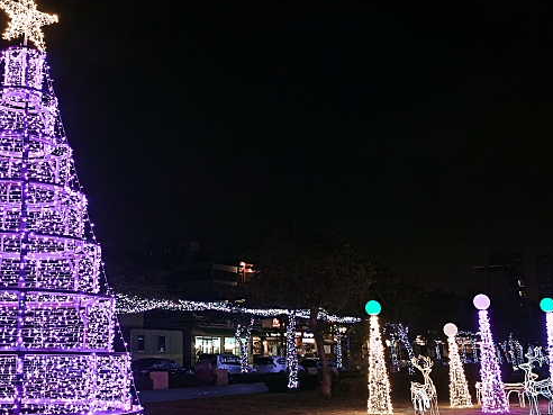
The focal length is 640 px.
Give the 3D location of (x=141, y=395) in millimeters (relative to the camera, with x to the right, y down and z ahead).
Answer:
(-5341, 7337, 25043)

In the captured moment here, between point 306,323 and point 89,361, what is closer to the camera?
point 89,361

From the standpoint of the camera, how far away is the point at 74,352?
868 cm

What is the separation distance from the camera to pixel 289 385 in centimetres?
2915

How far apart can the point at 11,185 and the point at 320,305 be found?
796 inches

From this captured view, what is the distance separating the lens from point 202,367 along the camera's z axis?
3208 centimetres

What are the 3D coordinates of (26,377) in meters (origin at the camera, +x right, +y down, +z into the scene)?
(-4.01, 2.72, 10.05)

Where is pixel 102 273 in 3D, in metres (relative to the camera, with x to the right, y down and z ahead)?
(-3.05, 1.17, 11.06)

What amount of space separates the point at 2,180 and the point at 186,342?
43.2 metres

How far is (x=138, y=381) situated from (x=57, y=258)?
2069cm

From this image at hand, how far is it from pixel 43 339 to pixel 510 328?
7502cm

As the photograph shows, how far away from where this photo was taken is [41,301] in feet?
29.6

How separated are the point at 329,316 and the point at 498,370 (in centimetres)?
2327

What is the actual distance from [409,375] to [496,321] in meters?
35.6

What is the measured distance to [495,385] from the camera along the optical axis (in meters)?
19.0

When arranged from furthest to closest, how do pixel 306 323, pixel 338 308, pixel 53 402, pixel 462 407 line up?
pixel 306 323 > pixel 338 308 > pixel 462 407 > pixel 53 402

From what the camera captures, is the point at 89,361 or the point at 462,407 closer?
the point at 89,361

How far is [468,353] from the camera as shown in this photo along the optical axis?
82904 mm

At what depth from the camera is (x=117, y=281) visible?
108 ft

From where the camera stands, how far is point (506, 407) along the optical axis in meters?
19.3

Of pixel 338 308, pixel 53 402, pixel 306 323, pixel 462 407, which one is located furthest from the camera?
pixel 306 323

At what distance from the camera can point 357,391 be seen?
95.3 feet

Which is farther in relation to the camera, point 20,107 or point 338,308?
point 338,308
